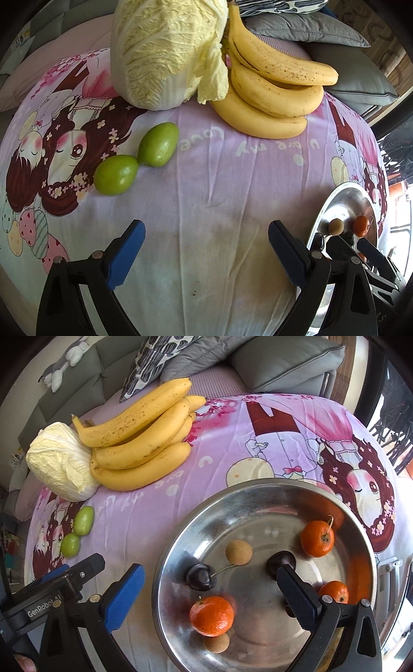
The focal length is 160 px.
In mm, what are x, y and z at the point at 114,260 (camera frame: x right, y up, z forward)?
(-47, -42, 63)

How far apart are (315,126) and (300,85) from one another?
0.101m

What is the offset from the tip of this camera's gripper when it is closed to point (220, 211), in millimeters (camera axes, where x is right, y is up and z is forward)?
(16, -1, 35)

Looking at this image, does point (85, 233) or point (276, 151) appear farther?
point (276, 151)

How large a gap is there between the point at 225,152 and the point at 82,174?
185 millimetres

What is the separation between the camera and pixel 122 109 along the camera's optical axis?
7.29 inches

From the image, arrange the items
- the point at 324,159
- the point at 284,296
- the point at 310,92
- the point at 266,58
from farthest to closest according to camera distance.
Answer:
1. the point at 324,159
2. the point at 310,92
3. the point at 284,296
4. the point at 266,58

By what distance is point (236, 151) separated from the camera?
0.187 metres

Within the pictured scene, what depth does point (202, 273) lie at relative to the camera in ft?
0.474

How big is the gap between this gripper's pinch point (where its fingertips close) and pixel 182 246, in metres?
0.047

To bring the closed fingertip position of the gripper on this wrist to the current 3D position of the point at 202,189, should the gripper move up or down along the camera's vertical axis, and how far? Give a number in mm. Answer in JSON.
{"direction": "up", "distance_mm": 22}

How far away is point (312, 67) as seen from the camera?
0.414ft

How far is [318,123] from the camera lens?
0.753 feet

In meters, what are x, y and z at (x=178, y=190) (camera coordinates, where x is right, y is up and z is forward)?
(-0.029, -0.014, 0.165)

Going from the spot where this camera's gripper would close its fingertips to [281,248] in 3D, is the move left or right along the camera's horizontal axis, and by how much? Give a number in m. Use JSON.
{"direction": "right", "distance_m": 0.050}

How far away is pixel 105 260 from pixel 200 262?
0.354ft

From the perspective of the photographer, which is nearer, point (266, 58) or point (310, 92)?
point (266, 58)

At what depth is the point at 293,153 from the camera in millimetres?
197

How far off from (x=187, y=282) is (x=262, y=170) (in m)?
0.154

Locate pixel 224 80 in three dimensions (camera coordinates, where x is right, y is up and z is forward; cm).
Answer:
(1.5, 8.0, 11.2)

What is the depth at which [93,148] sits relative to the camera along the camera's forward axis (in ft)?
0.544

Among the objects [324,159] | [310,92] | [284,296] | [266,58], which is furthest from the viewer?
[324,159]

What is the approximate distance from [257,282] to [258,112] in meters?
0.201

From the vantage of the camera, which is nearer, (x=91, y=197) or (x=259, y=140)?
(x=91, y=197)

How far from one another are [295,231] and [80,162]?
288mm

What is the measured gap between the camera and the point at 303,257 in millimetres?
66

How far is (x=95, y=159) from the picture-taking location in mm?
163
